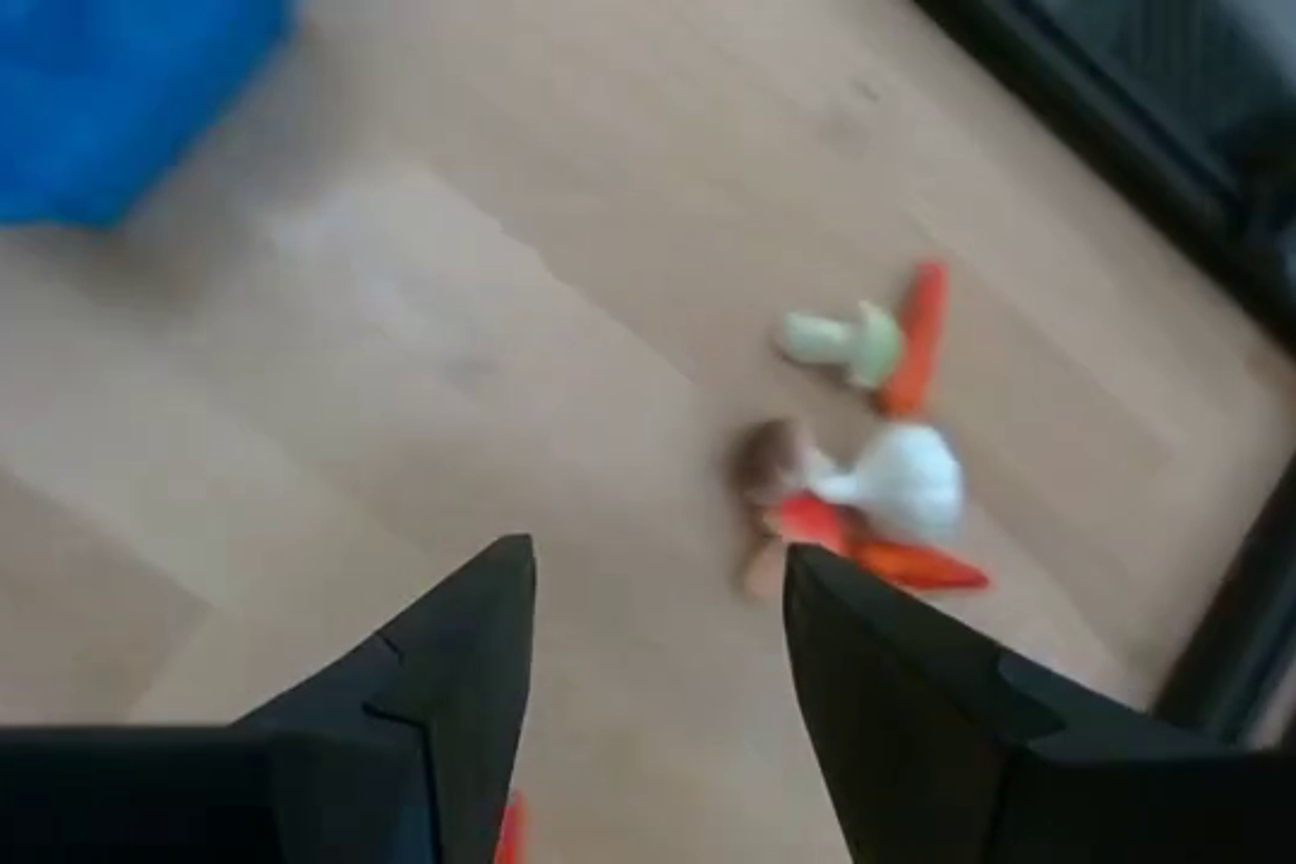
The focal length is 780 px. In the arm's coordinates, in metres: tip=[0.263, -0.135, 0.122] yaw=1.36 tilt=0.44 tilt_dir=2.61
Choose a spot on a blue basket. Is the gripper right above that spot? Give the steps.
Blue basket: at (32, 104)
Going straight down, the gripper lands at: (567, 519)
Offset right in the image ≈ -0.149 m
Offset up in the image ≈ 0.115 m
Image right, in the arm's axes = (cos(yaw), sin(yaw)) = (cos(1.36), sin(1.36)) = (0.209, 0.978)
Image up, in the arm's axes = (-sin(yaw), cos(yaw)) = (-0.978, 0.209)
Move = offset right × image right + offset up × image up = -0.149 × (0.209, 0.978) + 0.115 × (-0.978, 0.209) = (-0.144, -0.122) m
Target = tip + move = (0.263, -0.135) + (-0.144, -0.122) = (0.119, -0.257) m
Distance to move = √((-0.144)² + (-0.122)²) = 0.189 m
Lined up (within 0.02 m)? 0.189 ≥ 0.02, so no
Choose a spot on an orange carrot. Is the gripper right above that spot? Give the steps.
Orange carrot: at (903, 394)
Going straight down, the gripper lands at: (567, 519)
Offset right in the image ≈ 0.112 m
Offset up in the image ≈ 0.040 m
Image right, in the arm's axes = (cos(yaw), sin(yaw)) = (cos(1.36), sin(1.36)) = (0.209, 0.978)
Image up, in the arm's axes = (-sin(yaw), cos(yaw)) = (-0.978, 0.209)
Move = offset right × image right + offset up × image up = 0.112 × (0.209, 0.978) + 0.040 × (-0.978, 0.209) = (-0.016, 0.118) m
Target = tip + move = (0.263, -0.135) + (-0.016, 0.118) = (0.247, -0.017) m
Distance to move = √((-0.016)² + 0.118²) = 0.119 m
Lined up (within 0.02 m)? 0.119 ≥ 0.02, so no
